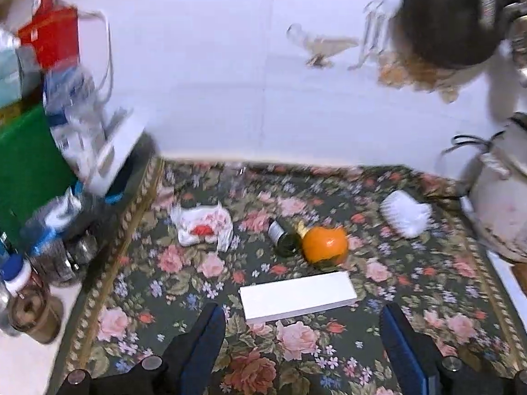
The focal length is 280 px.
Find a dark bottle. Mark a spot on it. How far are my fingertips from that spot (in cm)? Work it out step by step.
Where the fingertips would meet: pixel (301, 309), depth ≈ 13.1 cm
Dark bottle: pixel (285, 240), depth ≈ 43.7 cm
Forward = object depth − fingertip depth = 43.7 − 13.1 = 30.6 cm
Right of the fingertips ≈ -2.6 cm
Down from the fingertips ≈ -3.0 cm
Straight-line distance = √(forward² + right² + down²) = √(30.6² + (-2.6)² + (-3.0)²) = 30.9 cm
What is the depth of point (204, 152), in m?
0.592
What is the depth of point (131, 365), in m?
0.293
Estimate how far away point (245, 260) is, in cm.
44.9
